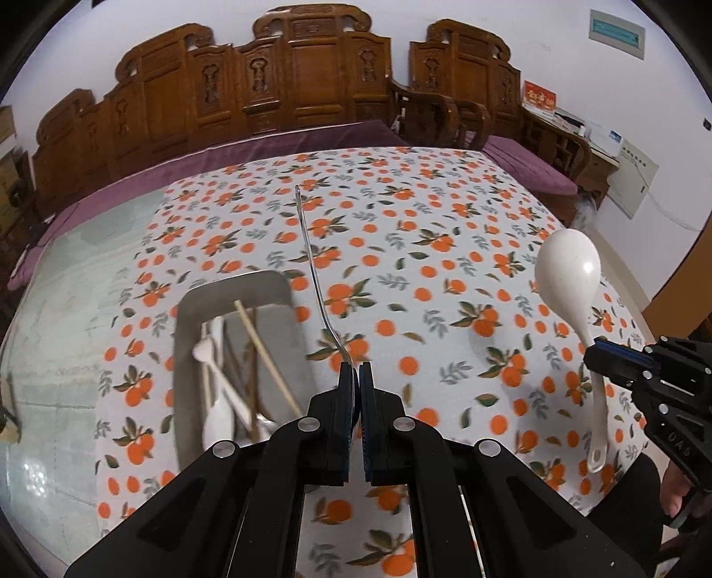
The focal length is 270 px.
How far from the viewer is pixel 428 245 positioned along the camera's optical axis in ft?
1.238

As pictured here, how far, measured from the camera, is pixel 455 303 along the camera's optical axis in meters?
0.317

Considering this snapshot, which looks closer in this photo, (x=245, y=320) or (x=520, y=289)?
(x=245, y=320)

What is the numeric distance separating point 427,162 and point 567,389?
54.5cm

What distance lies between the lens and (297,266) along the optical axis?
346 millimetres

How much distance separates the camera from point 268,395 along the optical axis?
0.241m

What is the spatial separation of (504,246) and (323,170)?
37.8cm

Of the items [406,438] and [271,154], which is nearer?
[406,438]

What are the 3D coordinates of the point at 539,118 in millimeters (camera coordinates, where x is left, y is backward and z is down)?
(-985, -966, -990)

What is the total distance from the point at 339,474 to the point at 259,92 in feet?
4.327

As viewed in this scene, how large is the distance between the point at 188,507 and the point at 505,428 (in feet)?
0.896

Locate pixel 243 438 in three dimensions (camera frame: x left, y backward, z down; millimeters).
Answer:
(100, -208, 121)

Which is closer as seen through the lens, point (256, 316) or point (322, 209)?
point (256, 316)

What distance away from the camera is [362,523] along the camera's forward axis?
0.174 metres

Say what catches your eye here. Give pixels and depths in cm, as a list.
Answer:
- metal tray (275,285): 27.6 cm
- metal spoon (311,262): 34.8 cm
- table (445,214): 43.2 cm

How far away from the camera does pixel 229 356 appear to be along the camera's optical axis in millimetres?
261

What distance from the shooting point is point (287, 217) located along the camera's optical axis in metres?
0.410

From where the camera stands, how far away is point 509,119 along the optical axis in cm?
111.8
